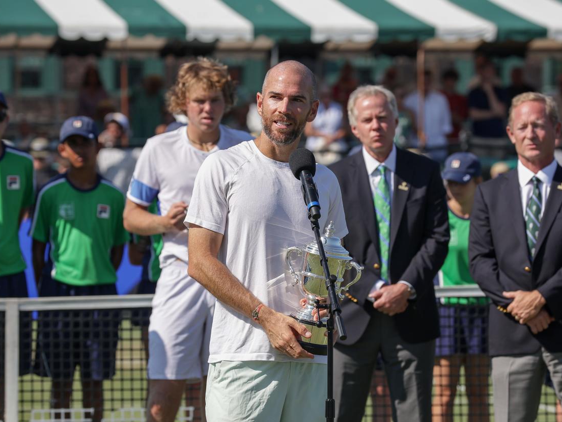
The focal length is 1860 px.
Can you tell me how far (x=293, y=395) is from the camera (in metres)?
8.26

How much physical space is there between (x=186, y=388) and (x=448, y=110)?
16398 mm

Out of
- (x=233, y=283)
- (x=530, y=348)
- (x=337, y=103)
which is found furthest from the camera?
(x=337, y=103)

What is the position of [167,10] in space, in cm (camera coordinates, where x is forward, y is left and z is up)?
(2819, 172, 303)

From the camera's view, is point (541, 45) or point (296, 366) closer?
point (296, 366)

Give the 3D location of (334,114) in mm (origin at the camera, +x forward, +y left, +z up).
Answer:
(28990, -837, 1503)

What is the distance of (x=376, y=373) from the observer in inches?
555

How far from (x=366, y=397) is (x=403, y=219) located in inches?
44.6

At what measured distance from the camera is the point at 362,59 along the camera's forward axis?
47.4 metres

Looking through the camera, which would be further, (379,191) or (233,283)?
(379,191)

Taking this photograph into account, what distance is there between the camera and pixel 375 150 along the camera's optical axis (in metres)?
11.9

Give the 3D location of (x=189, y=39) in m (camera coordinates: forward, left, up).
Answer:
(28.02, 1.38, 2.58)

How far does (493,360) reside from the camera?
1155 cm

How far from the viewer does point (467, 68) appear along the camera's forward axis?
164 feet

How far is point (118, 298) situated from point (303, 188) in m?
5.29

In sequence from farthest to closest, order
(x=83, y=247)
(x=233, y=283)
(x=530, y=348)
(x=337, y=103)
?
(x=337, y=103) > (x=83, y=247) > (x=530, y=348) > (x=233, y=283)

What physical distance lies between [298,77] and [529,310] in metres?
3.21

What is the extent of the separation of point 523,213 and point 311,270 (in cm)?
358

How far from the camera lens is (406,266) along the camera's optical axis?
11.5 metres

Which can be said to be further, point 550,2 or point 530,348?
point 550,2

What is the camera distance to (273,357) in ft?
26.6

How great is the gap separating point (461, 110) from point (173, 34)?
18.9 feet

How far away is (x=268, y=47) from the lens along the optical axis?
2994cm
